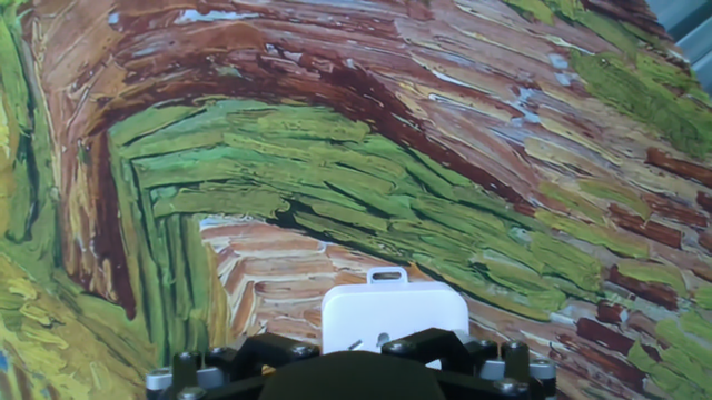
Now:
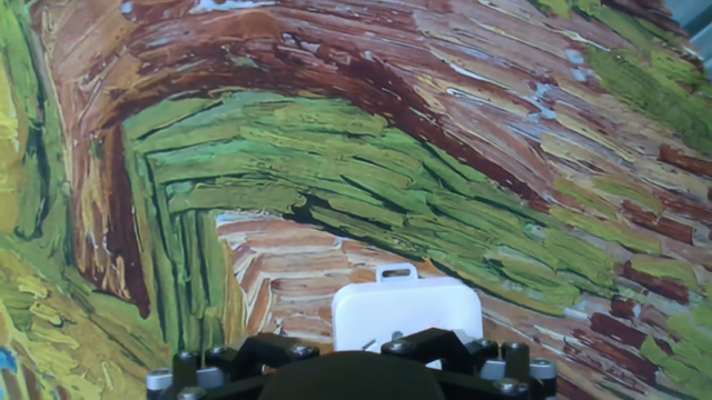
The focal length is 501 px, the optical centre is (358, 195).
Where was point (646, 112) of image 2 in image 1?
[633, 115]
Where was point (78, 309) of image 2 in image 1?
[66, 310]
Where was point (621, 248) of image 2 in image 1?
[607, 252]
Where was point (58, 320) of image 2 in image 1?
[47, 321]
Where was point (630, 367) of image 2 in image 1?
[616, 373]
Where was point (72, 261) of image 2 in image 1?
[61, 264]
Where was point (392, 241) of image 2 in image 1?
[376, 246]
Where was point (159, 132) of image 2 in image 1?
[144, 139]
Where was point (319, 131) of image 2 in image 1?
[302, 138]
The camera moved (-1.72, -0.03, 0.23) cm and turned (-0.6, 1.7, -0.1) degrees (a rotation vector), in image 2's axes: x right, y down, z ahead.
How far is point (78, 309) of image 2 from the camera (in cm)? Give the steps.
In image 1: (66, 310)
Lens distortion: small
With the camera's turn undone = (66, 310) rotated by (0.6, -1.7, 0.1) degrees = (46, 306)
Shift in x = 46 - 78 = -32 px
Pixels from centre = 46 - 358 = -312 px
Depth = (focal length × move right - pixels from centre × move ahead) / shift = (501 × (-1.72) - (-312) × 0.23) / (-32) = (-861.72 - (-71.76)) / (-32) = -789.96 / (-32) = 24.7 cm
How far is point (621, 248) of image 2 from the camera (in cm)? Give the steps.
In image 1: (607, 252)
Lens distortion: small
With the camera's turn undone = (607, 252) rotated by (0.6, -1.7, 0.1) degrees = (588, 246)
Shift in x = 588 - 621 = -33 px
Pixels from centre = 588 - 358 = 230 px
Depth = (focal length × move right - pixels from centre × move ahead) / shift = (501 × (-1.72) - 230 × 0.23) / (-33) = (-861.72 - 52.9) / (-33) = -914.62 / (-33) = 27.7 cm
